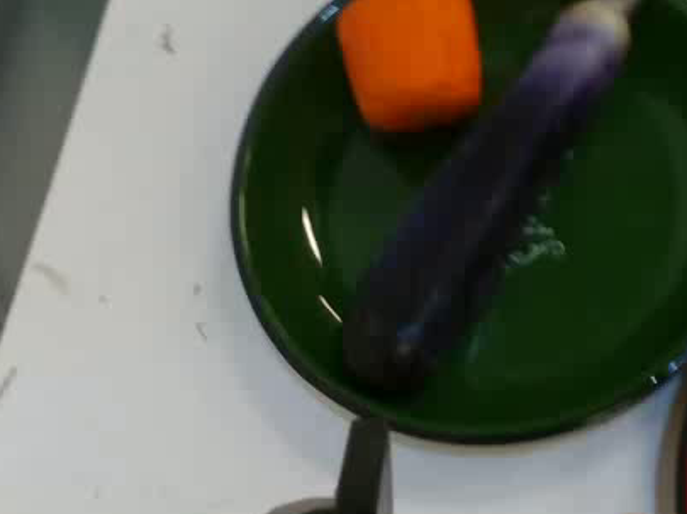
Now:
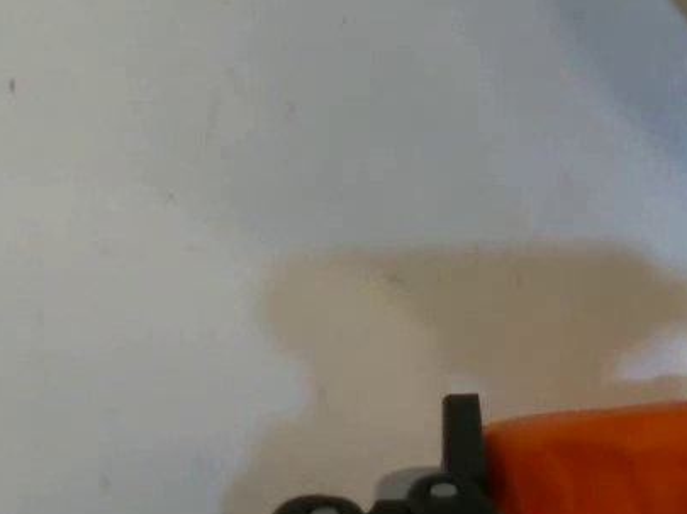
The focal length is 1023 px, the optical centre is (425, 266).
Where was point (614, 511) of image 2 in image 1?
out of view
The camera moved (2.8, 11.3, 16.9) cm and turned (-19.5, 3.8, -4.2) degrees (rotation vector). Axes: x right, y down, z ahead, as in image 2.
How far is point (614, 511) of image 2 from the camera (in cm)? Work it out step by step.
Match in image 1: out of view, so can't triangulate
Estimated depth ≈ 16.2 cm
